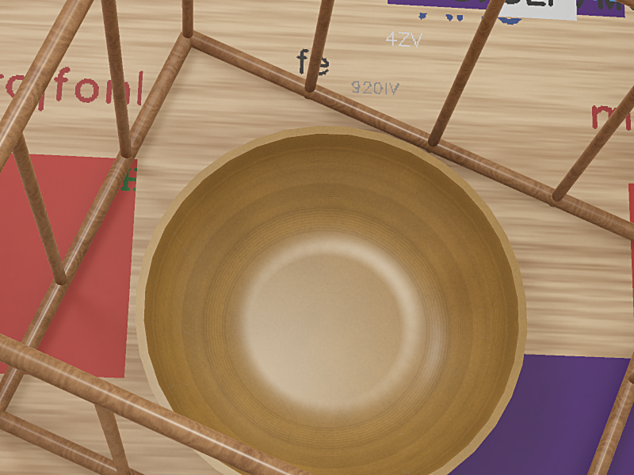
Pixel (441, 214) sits 535 millimetres from the camera.
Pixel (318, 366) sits 529 millimetres from the camera.
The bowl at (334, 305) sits 536 millimetres from the camera.
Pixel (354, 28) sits 572 millimetres from the camera.
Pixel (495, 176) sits 553 millimetres from the camera.
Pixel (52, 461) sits 515 millimetres from the camera.
